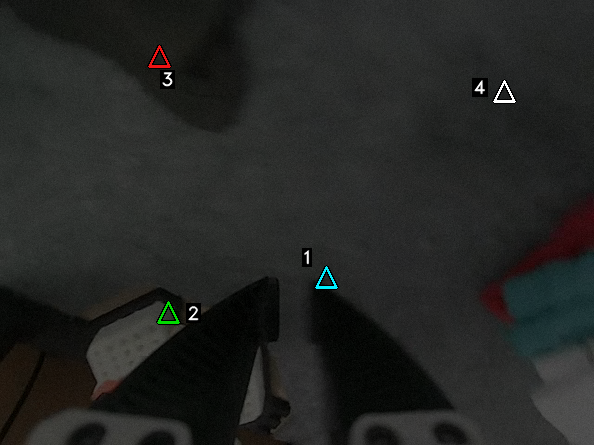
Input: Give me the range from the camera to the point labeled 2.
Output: Approximately 23.7 centimeters.
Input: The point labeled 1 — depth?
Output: Approximately 22.2 centimeters.
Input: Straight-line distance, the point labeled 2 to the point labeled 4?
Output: Approximately 20.1 centimeters.
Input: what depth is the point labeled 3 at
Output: Approximately 17.1 centimeters.
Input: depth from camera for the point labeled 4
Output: Approximately 16.8 centimeters.
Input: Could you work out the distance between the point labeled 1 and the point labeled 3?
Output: Approximately 13.0 centimeters.
